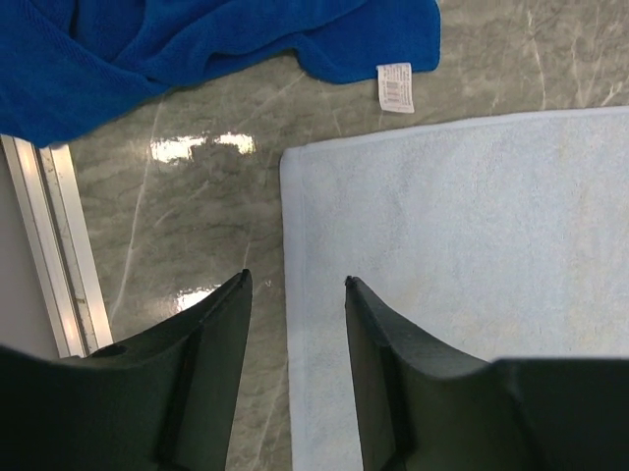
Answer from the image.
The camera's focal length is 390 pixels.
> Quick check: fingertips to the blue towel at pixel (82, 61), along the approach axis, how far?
10.1 centimetres
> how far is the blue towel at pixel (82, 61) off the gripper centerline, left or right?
10.8 centimetres to the left
